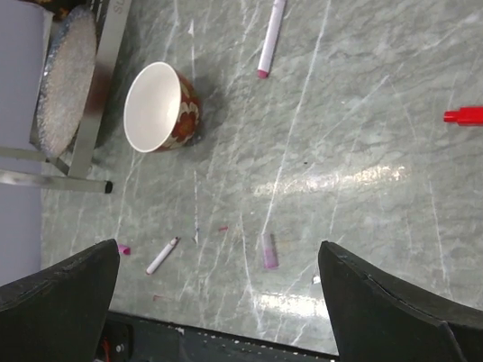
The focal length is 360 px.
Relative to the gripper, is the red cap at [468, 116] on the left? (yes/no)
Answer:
no
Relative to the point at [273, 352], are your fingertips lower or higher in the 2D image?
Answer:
higher
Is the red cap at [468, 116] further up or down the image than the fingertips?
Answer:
up
